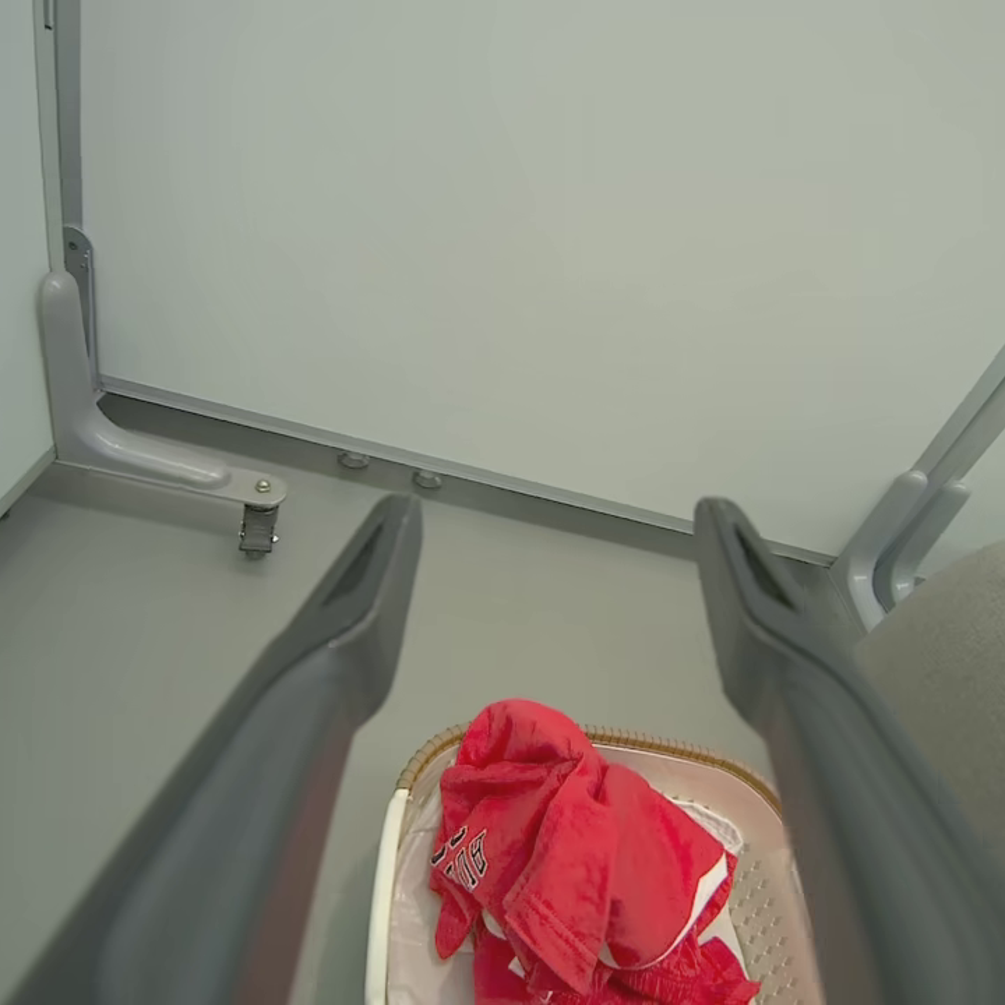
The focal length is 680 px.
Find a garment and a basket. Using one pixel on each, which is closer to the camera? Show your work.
Garment: at (582, 877), depth ≈ 34.0 cm
Basket: at (694, 776), depth ≈ 54.8 cm
Depths: 34.0 < 54.8
Closer: garment
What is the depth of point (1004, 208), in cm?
67.8
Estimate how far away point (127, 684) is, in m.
0.595
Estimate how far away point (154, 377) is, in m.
0.774
